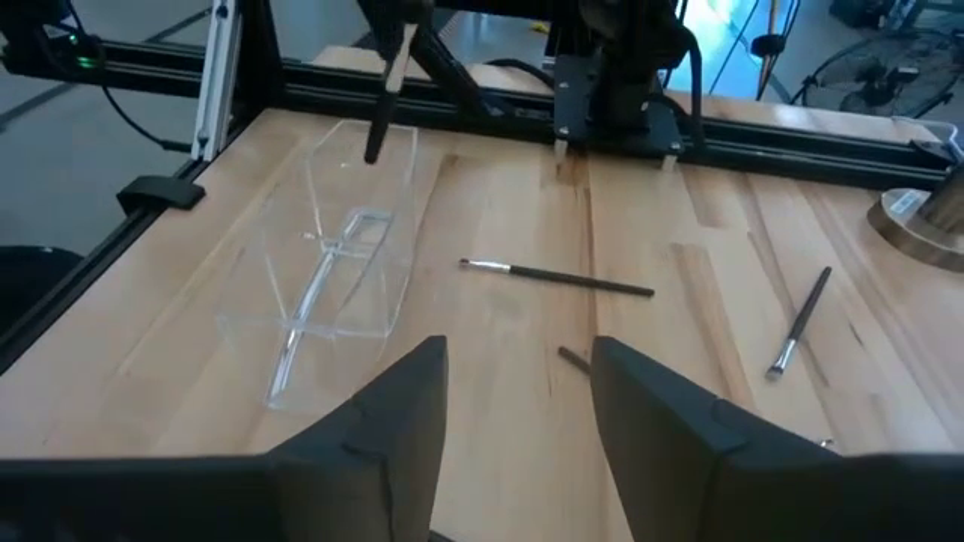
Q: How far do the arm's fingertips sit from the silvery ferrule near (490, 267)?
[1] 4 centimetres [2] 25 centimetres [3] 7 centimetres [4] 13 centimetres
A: 2
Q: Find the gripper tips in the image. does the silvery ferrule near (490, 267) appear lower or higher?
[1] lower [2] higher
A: 2
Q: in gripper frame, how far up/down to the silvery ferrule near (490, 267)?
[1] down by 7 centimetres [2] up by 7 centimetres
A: 1
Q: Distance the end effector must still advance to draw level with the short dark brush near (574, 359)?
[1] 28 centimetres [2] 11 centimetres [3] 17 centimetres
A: 3
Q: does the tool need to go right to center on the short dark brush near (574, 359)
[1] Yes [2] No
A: 1
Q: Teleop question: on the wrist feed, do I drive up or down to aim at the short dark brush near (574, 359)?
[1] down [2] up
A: 1
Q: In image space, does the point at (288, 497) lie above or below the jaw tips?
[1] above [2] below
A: 2
